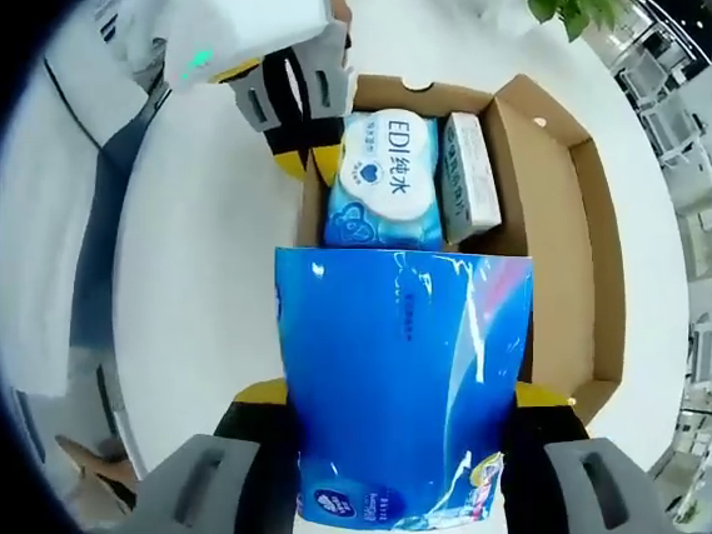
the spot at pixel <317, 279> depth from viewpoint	9 centimetres
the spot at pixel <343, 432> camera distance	8 centimetres
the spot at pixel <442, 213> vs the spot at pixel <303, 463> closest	The spot at pixel <303, 463>
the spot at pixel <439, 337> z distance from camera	8 centimetres
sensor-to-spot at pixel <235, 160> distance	25 centimetres
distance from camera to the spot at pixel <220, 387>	23 centimetres
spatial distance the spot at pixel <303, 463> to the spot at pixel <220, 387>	20 centimetres
